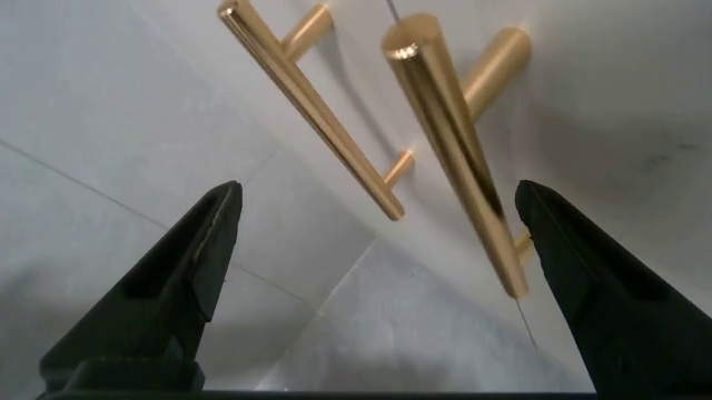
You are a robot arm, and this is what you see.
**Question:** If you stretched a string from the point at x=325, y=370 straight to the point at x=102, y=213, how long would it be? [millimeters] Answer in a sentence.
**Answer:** The estimated distance from the point at x=102, y=213 to the point at x=325, y=370 is 571 mm.

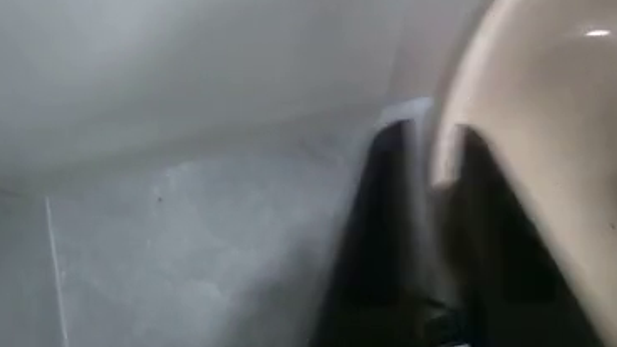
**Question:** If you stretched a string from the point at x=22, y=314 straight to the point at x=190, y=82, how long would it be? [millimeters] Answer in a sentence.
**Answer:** The estimated distance from the point at x=190, y=82 to the point at x=22, y=314 is 403 mm.

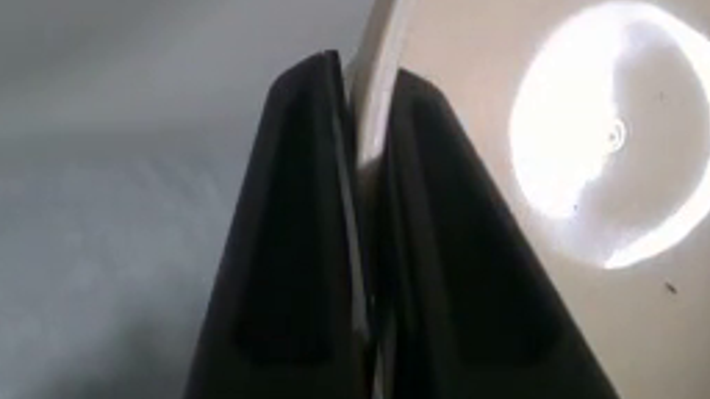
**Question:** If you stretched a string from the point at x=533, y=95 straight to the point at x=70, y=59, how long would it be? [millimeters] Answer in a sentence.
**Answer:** The estimated distance from the point at x=70, y=59 to the point at x=533, y=95 is 296 mm.

